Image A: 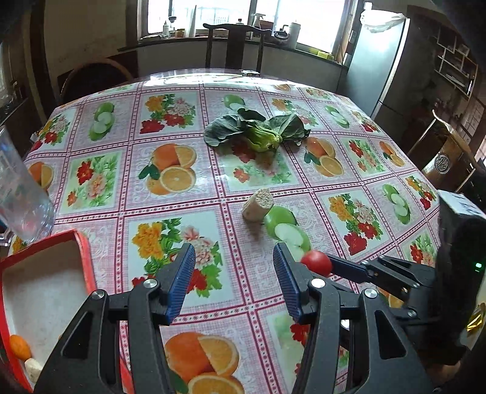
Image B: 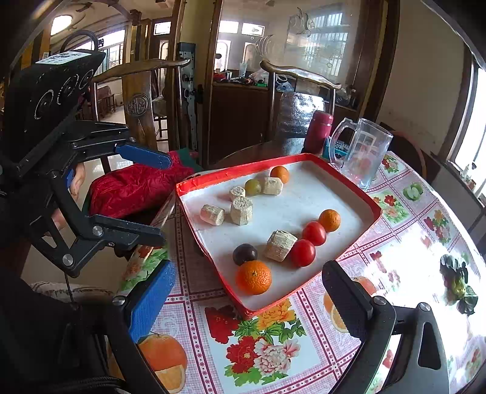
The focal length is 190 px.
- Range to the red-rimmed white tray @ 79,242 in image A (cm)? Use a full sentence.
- The image puts the red-rimmed white tray @ 79,242 in image A at a depth of 13.3 cm.
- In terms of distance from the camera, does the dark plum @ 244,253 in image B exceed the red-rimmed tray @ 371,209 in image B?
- No
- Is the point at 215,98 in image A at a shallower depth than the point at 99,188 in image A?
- No
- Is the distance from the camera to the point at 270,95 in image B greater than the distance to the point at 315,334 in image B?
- Yes
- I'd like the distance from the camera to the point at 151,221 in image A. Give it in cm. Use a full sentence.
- The estimated depth of the point at 151,221 in image A from the camera is 19.2 cm.
